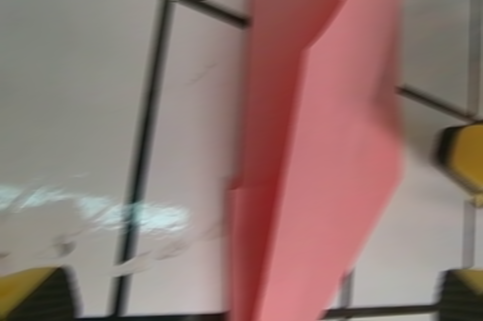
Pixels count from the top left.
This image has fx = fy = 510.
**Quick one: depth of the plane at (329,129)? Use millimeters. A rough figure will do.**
175

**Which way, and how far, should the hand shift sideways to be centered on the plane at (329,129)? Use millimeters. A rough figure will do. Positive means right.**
26

